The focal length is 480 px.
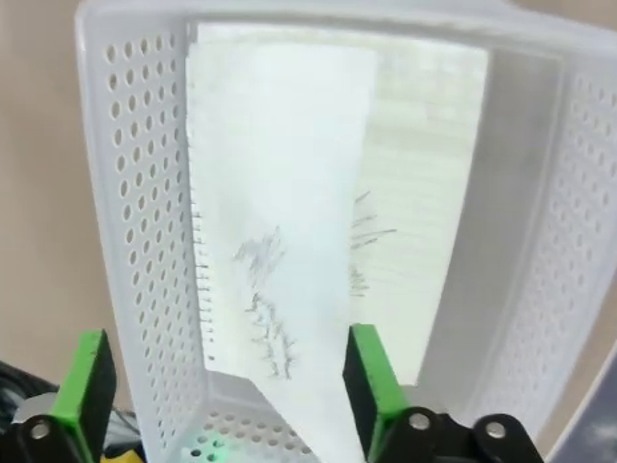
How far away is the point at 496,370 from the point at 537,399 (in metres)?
0.07

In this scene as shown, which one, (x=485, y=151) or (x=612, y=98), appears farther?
(x=485, y=151)

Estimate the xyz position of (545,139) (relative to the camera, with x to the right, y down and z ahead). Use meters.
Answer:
(0.116, -0.044, 0.214)

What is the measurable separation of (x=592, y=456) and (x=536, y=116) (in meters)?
1.78

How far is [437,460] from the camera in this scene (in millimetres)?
92

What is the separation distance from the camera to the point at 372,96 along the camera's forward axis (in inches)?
8.58

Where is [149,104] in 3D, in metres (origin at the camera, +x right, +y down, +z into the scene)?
(-0.072, -0.059, 0.210)

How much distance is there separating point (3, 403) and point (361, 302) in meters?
0.75

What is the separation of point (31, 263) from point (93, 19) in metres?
0.24

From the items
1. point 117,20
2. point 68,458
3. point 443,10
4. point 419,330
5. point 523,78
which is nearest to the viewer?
point 68,458

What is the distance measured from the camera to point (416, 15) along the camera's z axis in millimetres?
166

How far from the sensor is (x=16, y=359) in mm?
392

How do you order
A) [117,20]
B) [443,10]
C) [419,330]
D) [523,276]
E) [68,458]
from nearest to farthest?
[68,458] → [443,10] → [117,20] → [523,276] → [419,330]

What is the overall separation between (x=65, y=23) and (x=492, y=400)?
338mm

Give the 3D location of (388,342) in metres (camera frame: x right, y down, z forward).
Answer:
(0.048, 0.066, 0.284)

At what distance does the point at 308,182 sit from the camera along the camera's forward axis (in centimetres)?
23.6

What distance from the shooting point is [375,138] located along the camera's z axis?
23.2cm

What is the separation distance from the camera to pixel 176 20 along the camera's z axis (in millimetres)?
212

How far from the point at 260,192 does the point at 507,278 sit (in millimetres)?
141

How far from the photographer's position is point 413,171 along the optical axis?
0.23 meters

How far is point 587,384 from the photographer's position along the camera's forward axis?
27.2 cm

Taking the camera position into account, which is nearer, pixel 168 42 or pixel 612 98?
pixel 612 98

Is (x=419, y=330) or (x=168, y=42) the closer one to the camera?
(x=168, y=42)
